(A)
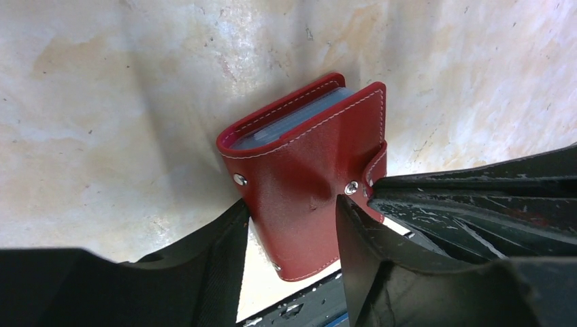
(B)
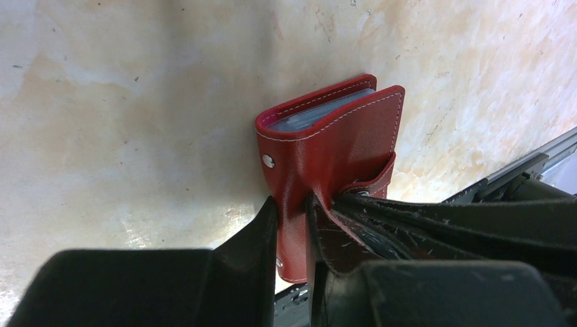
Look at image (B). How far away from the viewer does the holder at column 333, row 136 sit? 5.0 inches
